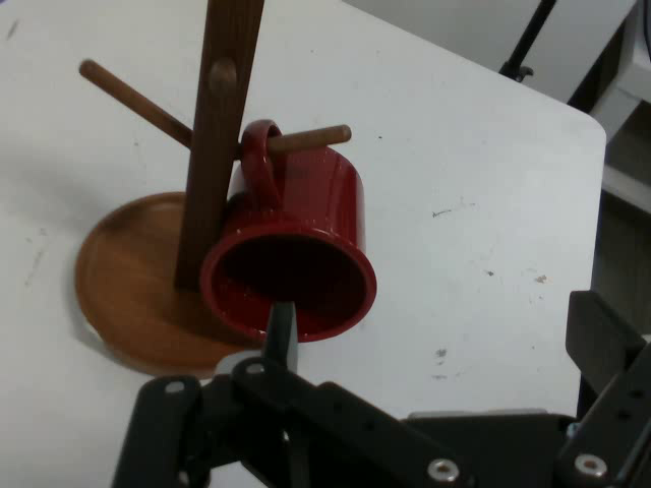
Operator: How far into the scene is the spot at (82, 319), counting from the camera? Answer in cm. Return JSON.
Robot: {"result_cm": 40.1}
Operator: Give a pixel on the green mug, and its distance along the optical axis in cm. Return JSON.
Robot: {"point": null, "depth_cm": null}
Operator: What's the z-distance of the smooth brown wooden tree at (220, 132) from the camera? Answer in cm. Return JSON.
Robot: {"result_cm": 30.6}
